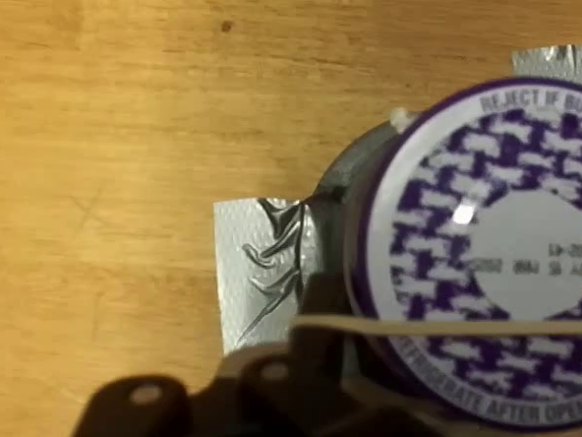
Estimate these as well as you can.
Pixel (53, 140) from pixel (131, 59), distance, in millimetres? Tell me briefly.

Roughly 40 millimeters.

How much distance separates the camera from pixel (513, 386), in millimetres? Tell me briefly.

Roughly 125 millimeters from the viewpoint.

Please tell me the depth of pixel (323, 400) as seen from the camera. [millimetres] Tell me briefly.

Maybe 108 millimeters.

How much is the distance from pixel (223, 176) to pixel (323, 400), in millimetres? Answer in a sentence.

They're about 167 millimeters apart.

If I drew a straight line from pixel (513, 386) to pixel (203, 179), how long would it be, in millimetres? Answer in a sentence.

It comes to 166 millimeters.

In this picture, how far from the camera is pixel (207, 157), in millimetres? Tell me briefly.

About 269 millimeters.

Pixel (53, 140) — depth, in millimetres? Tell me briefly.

274 millimeters from the camera.

